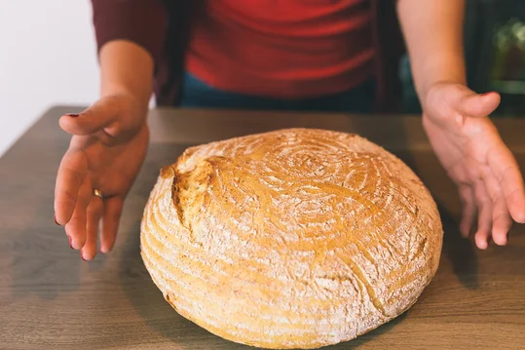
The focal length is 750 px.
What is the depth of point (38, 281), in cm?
80.6
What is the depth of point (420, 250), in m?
0.728
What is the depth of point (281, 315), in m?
0.684
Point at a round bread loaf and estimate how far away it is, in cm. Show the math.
Position in the image: (290, 237)
Edge pixels: (141, 237), (439, 237)
Size in pixels = 439 - 141 = 298 px
Actual size ≈ 28.5 cm
Distance = focal length × actual size / size in pixels = 750 × 28.5 / 298 = 71.7 cm
